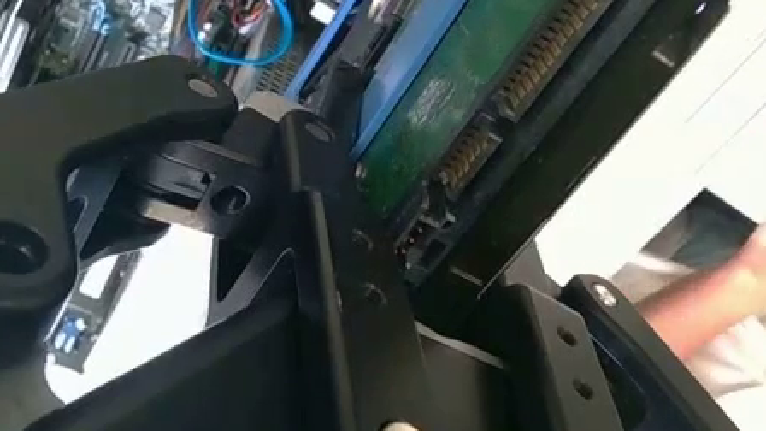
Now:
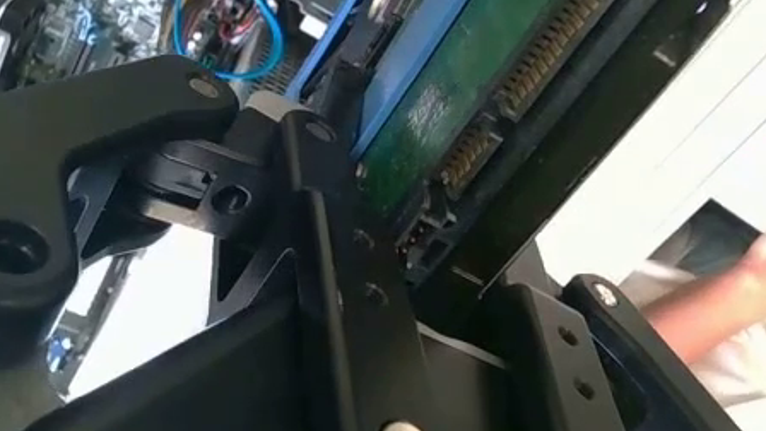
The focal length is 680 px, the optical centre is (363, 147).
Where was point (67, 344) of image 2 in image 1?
[81, 325]
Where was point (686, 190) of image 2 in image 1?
[681, 180]
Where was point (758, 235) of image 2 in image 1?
[754, 226]
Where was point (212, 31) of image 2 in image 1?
[222, 21]
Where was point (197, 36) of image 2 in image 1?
[207, 26]
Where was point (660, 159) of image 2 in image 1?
[657, 148]
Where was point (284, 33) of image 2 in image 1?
[294, 22]
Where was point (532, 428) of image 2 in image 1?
on the gripper
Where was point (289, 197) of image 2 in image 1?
on the gripper
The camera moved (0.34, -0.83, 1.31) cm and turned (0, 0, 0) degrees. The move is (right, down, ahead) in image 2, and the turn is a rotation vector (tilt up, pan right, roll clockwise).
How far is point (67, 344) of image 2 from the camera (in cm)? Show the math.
Match in image 1: (81, 325)
Lens distortion: small
Corrected for the turn = (81, 325) rotated by (0, 0, 0) degrees = (81, 325)
Shift in y = 325 - 344 = -19 px
Pixels from centre = 325 - 147 = 178 px
Depth = (focal length × move down - pixels from centre × move ahead) / shift = (680 × (-0.83) - 178 × 1.31) / (-19) = (-564.4 - 233.18) / (-19) = -797.58 / (-19) = 42.0 cm
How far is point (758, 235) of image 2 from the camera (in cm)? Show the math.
Match in image 1: (754, 226)
Lens distortion: small
Corrected for the turn = (754, 226) rotated by (0, 0, 0) degrees = (754, 226)
Shift in y = 226 - 235 = -9 px, too small to triangulate
Estimated depth ≈ 69.7 cm
